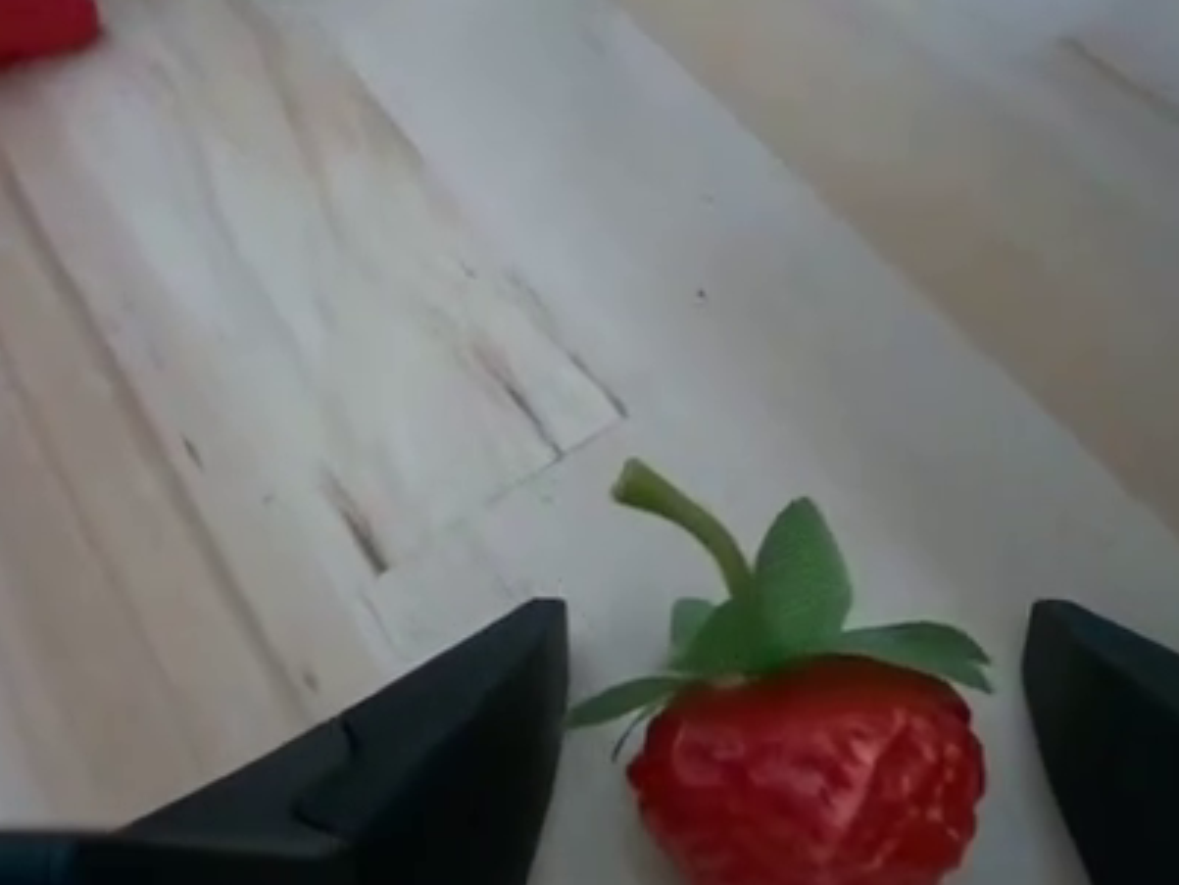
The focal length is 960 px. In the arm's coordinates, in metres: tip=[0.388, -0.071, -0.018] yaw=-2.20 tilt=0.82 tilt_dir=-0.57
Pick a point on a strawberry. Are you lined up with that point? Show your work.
Strawberry: pixel (810, 757)
Spot straight below the gripper: (802, 640)
Gap right in the picture ≈ -0.001 m
Gap up in the picture ≈ -0.018 m
Picture right, in the arm's axes = (cos(yaw), sin(yaw)) = (cos(-2.20), sin(-2.20)) = (-0.589, -0.808)
Picture up, in the arm's axes = (-sin(yaw), cos(yaw)) = (0.808, -0.589)
Move = gap right · picture right + gap up · picture up = -0.001 · (-0.589, -0.808) + (-0.018) · (0.808, -0.589) = (-0.014, 0.011) m
Target = tip + move = (0.388, -0.071) + (-0.014, 0.011) = (0.374, -0.060) m
Length of the move = √((-0.014)² + 0.011²) = 0.018 m
Lined up (within 0.02 m)? 0.018 < 0.02, so yes
